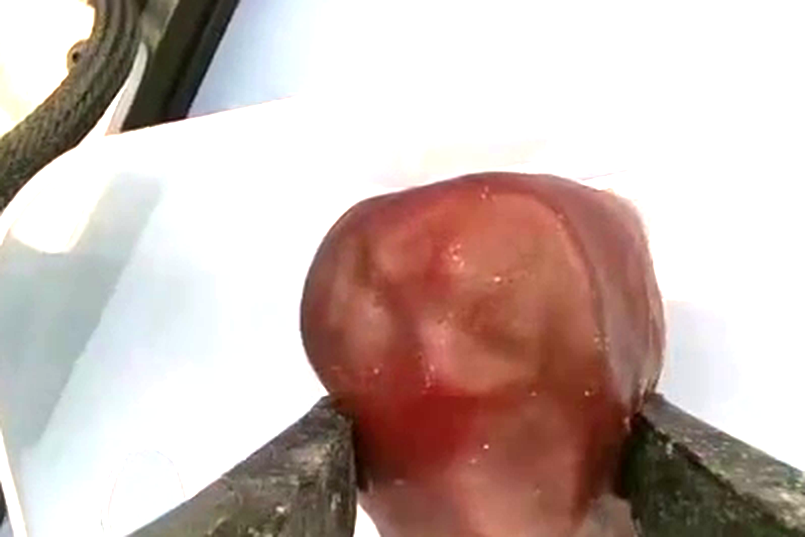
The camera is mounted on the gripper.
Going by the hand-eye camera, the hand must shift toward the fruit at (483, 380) up.
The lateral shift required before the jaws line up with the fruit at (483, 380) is 0.3 centimetres left.
